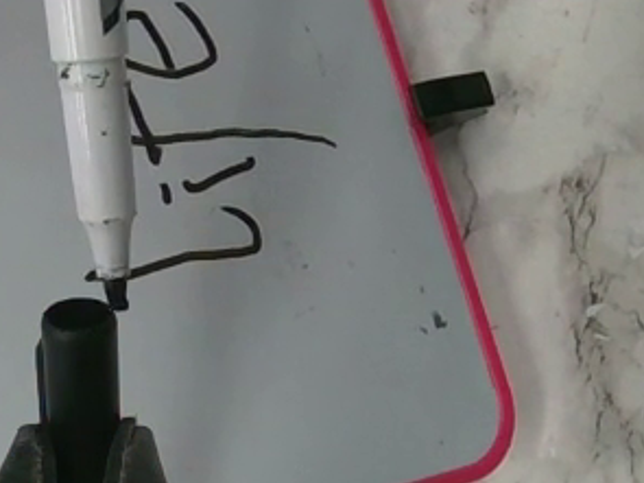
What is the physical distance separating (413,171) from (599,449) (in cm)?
11.5

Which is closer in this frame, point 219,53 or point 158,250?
point 158,250

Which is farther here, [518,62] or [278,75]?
[518,62]

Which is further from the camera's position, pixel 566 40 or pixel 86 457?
pixel 566 40

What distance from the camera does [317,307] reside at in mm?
305

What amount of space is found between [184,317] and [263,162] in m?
0.062

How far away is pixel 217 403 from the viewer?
276 millimetres

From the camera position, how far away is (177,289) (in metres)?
0.282

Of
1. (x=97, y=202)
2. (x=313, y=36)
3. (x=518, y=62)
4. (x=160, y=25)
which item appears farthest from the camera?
(x=518, y=62)

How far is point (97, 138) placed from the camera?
0.120 meters

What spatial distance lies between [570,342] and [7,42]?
0.710 feet

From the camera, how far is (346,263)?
0.316 m

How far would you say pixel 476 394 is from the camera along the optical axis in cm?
32.5

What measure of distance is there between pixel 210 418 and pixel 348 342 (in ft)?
0.182

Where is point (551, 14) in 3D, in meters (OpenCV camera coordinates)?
(0.079, -0.080, 0.365)

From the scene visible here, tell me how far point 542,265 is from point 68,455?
0.848 ft

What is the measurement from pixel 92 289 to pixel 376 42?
14.6 cm

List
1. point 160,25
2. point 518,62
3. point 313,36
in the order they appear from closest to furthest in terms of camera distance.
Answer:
point 160,25 → point 313,36 → point 518,62

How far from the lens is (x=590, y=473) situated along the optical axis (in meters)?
0.344

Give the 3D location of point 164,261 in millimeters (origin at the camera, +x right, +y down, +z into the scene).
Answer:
(-48, 6, 283)

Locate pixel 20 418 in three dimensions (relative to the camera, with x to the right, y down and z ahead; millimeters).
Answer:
(-81, 48, 245)

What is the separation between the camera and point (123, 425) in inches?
5.26

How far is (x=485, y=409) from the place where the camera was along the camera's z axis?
32.5 cm
